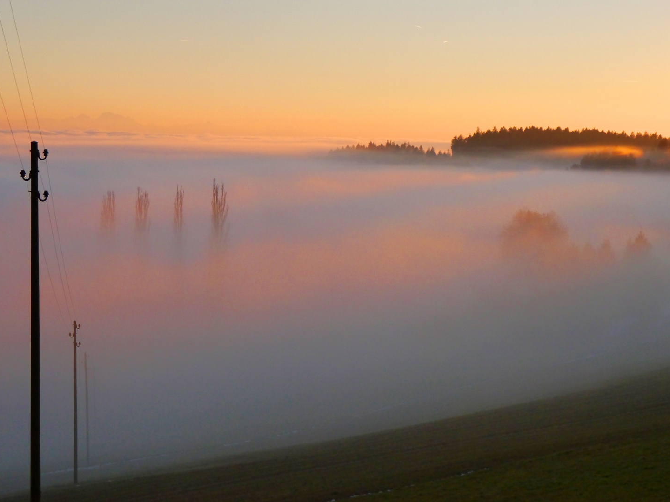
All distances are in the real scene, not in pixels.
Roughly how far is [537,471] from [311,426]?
53.4 metres

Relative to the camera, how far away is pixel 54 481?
1911 inches

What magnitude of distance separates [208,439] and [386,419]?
767 inches

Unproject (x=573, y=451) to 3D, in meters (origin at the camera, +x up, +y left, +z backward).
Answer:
(-8.19, -9.75, -28.63)

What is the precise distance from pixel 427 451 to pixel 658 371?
150 ft

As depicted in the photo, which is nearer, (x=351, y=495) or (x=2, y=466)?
(x=351, y=495)

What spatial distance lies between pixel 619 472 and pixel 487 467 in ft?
19.7

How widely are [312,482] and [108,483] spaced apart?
13910mm

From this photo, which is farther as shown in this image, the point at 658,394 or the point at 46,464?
the point at 46,464

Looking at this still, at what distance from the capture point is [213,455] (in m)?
57.1

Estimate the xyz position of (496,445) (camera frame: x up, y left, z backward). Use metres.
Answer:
(-9.60, -7.93, -34.55)

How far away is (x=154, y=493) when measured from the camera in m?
31.9

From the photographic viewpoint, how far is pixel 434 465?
31.2 m

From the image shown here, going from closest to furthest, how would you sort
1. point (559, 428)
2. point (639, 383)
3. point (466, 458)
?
point (466, 458)
point (559, 428)
point (639, 383)

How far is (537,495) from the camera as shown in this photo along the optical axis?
904 inches

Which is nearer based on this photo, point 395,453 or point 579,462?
point 579,462

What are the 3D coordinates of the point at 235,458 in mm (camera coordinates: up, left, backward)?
(-14173, 6784, -48282)

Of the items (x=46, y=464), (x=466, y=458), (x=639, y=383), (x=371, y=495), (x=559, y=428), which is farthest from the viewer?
(x=46, y=464)

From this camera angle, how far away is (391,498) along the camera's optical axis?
25005mm

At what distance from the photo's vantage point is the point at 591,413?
42.6 metres

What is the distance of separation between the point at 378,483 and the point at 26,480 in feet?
116

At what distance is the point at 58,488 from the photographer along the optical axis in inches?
1563

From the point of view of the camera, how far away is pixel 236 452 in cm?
5586
